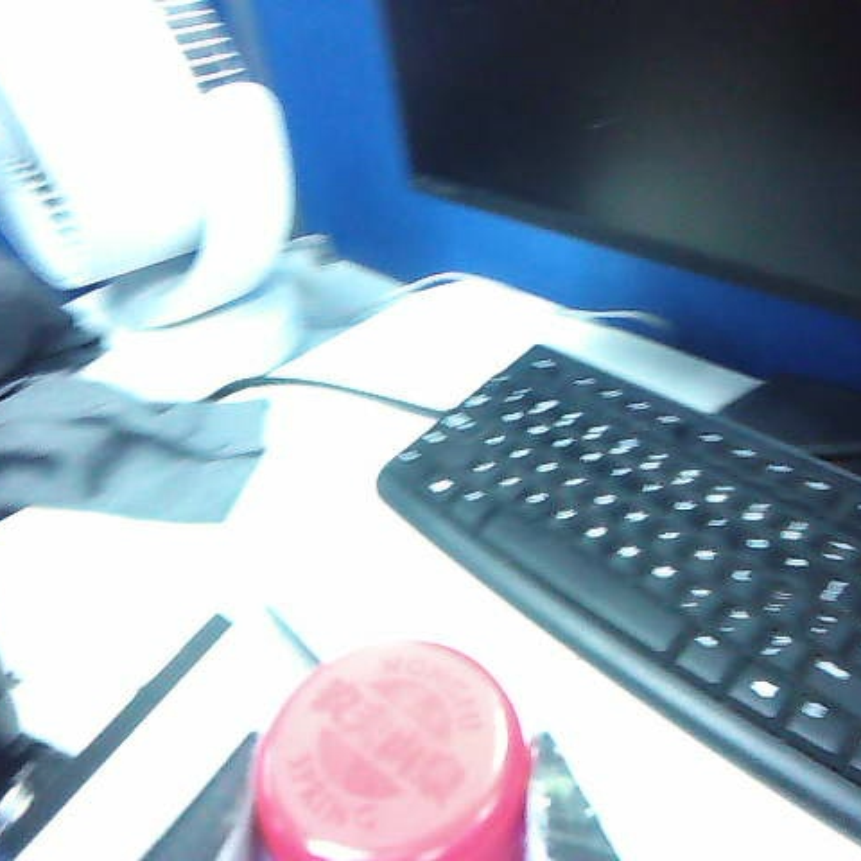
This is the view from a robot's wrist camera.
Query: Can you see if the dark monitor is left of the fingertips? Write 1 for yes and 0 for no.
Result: 0
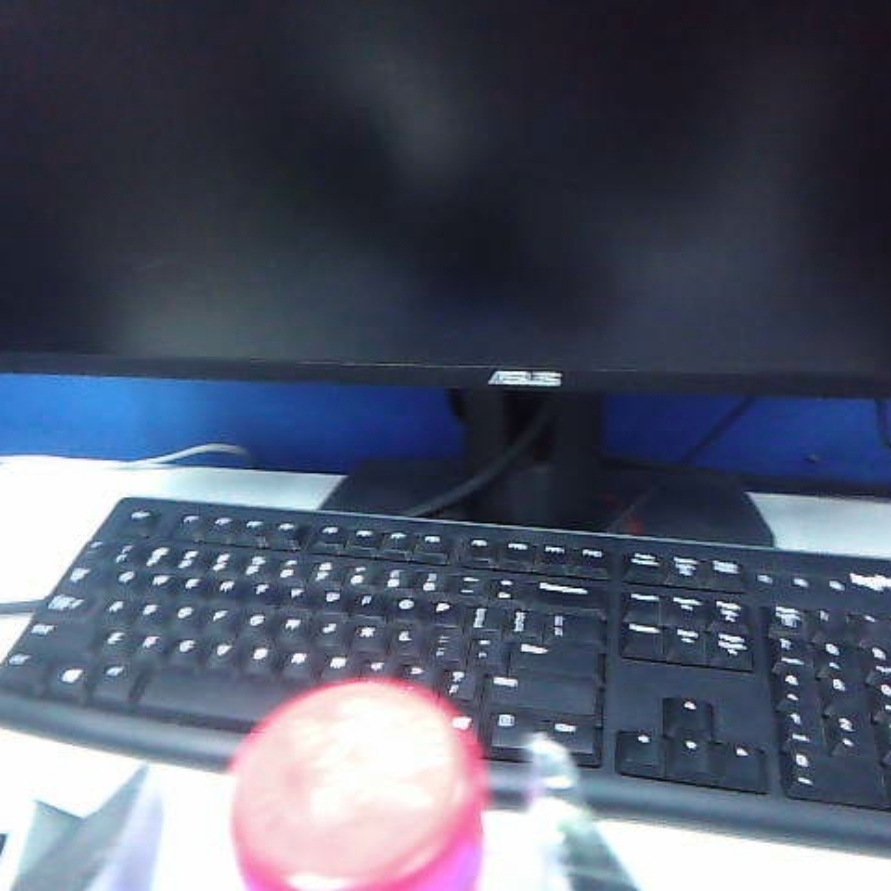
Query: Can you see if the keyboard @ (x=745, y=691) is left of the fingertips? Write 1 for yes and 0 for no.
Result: 0
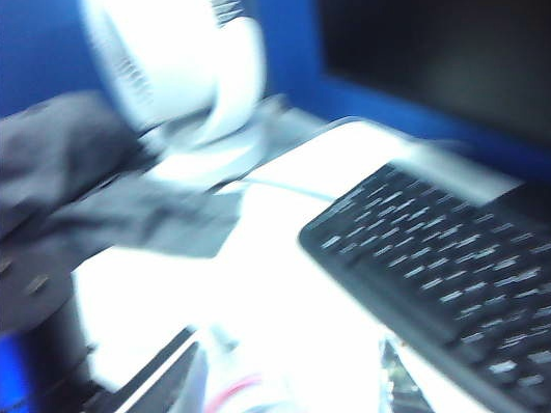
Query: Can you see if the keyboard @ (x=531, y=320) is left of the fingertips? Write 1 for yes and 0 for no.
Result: 0
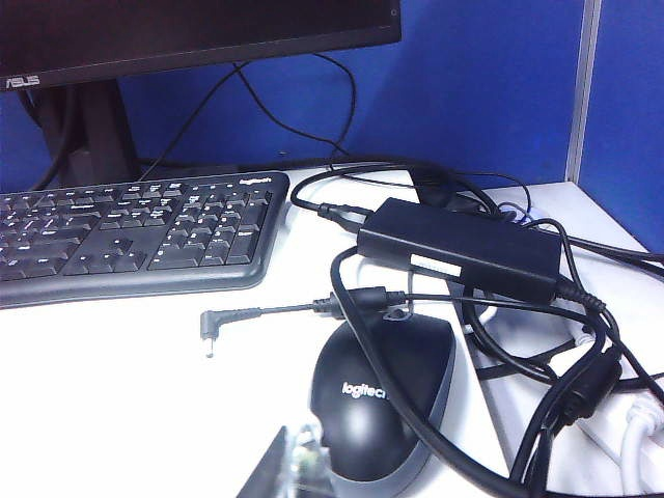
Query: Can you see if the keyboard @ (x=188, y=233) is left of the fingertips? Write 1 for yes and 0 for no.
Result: 1
